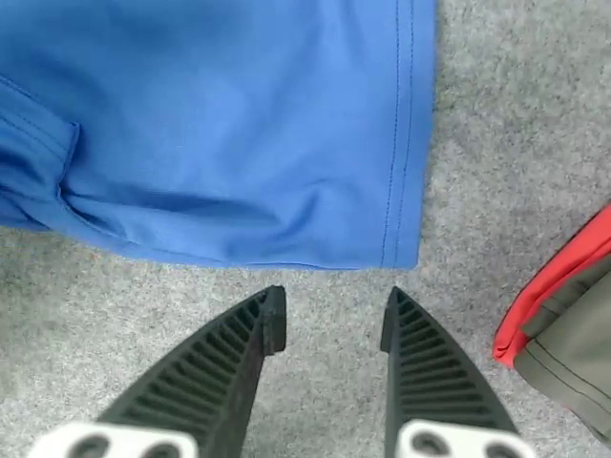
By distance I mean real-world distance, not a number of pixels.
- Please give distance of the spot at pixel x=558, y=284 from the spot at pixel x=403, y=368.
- 7.6 inches
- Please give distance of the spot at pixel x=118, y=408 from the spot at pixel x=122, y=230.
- 6.7 inches
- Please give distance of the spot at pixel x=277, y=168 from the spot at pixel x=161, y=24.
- 3.6 inches
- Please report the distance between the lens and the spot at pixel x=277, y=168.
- 9.4 inches
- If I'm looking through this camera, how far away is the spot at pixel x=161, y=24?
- 8.7 inches
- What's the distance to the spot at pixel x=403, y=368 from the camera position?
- 3.8 inches
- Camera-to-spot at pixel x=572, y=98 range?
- 9.3 inches
